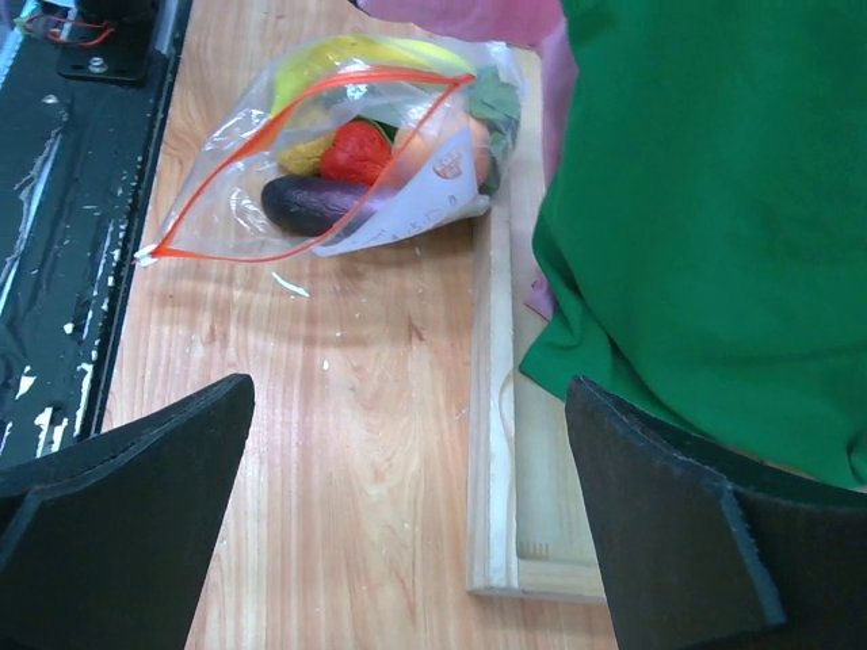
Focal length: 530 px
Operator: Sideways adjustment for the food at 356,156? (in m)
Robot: Left by 0.050 metres
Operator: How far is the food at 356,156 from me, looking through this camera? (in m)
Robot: ~0.406 metres
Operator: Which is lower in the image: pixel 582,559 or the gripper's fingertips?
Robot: Pixel 582,559
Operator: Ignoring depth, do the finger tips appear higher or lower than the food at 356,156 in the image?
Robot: Lower
